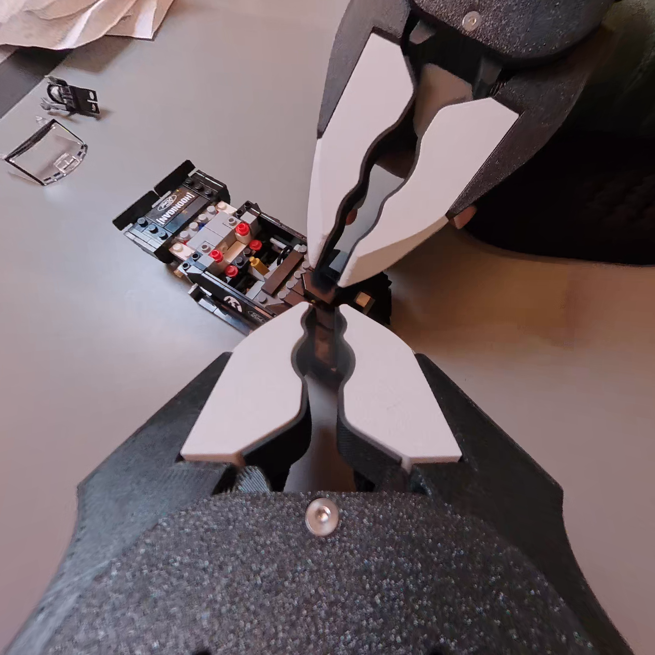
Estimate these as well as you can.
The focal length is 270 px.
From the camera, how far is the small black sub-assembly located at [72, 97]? around 0.225 metres
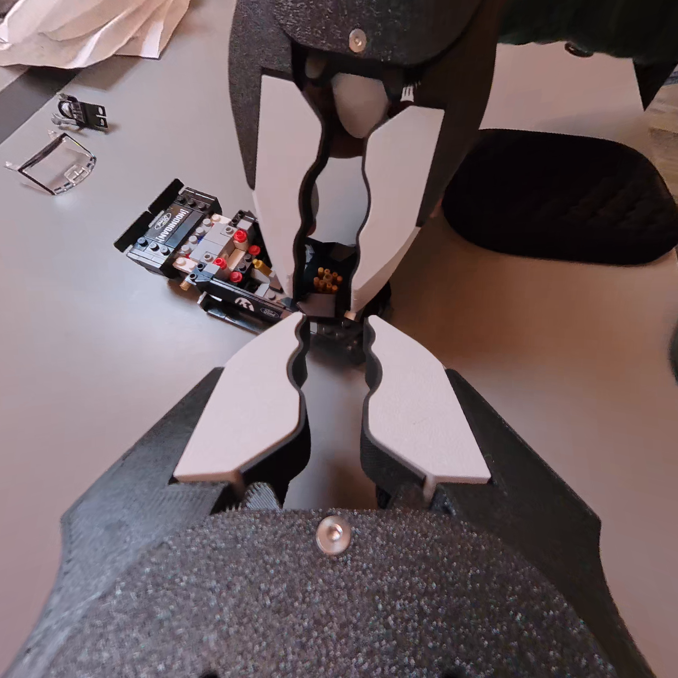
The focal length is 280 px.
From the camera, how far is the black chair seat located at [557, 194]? around 0.221 metres
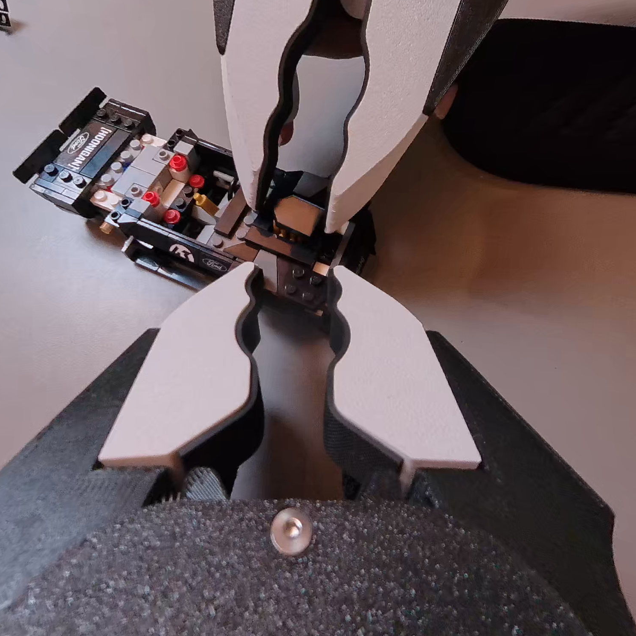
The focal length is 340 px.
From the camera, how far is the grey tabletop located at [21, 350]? around 0.152 metres
